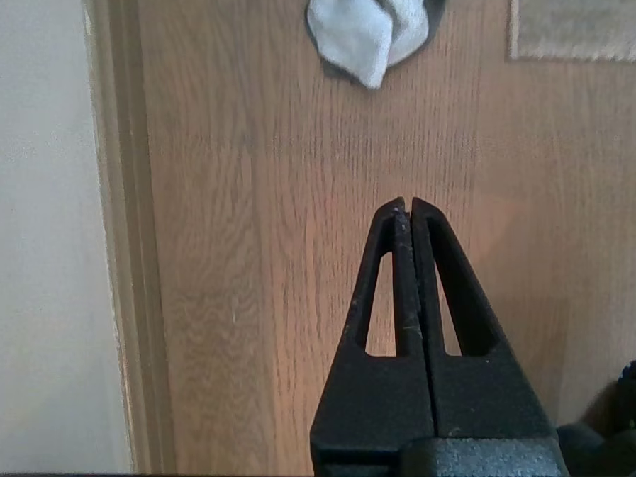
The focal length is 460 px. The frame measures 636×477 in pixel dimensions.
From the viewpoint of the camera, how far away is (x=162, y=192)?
0.551 metres

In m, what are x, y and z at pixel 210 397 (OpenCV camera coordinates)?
(-0.134, 0.201, 0.603)

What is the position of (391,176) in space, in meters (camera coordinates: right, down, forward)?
(0.084, -0.070, 0.525)

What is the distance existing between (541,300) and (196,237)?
1.373 ft

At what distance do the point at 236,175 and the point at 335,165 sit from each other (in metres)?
0.112

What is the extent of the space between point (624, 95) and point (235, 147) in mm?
437

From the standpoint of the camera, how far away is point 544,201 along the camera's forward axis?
51.2 centimetres

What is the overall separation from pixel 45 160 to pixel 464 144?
40.2 centimetres

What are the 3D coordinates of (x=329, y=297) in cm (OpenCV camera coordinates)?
(1.4, 7.1, 56.2)

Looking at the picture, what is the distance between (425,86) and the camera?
1.640ft

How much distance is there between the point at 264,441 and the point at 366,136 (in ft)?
1.342

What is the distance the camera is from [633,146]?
0.488 metres

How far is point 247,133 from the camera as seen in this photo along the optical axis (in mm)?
529

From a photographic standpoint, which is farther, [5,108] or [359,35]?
[359,35]

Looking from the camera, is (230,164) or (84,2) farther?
(230,164)

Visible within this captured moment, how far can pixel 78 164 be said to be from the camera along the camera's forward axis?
0.445 metres

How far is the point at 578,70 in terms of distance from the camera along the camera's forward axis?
478mm

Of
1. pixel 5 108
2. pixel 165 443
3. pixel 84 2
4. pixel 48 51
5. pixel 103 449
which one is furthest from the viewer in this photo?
pixel 165 443

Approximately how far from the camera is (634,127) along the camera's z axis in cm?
48.4

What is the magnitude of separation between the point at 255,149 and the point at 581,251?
0.399 m

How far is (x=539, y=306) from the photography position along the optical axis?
539mm

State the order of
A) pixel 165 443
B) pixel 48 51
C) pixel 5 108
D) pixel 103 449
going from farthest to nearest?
1. pixel 165 443
2. pixel 103 449
3. pixel 48 51
4. pixel 5 108

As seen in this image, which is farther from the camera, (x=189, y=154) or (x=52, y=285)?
(x=189, y=154)
